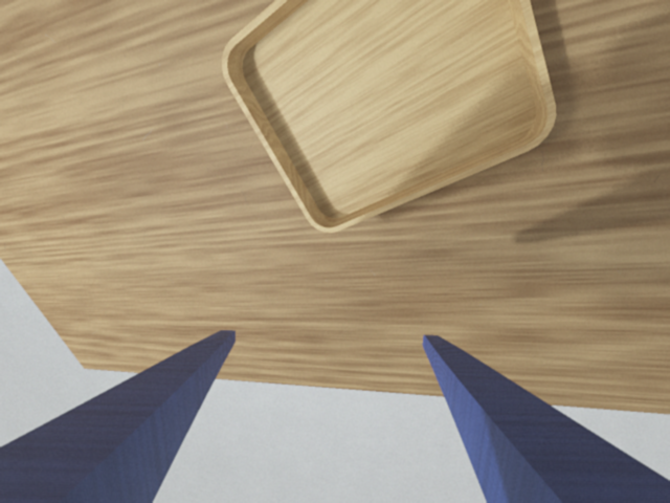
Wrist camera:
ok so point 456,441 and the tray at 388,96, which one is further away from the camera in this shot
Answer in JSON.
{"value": "point 456,441"}

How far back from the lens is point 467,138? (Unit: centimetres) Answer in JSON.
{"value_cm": 16.2}

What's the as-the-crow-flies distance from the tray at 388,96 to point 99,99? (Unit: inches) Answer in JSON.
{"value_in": 7.6}

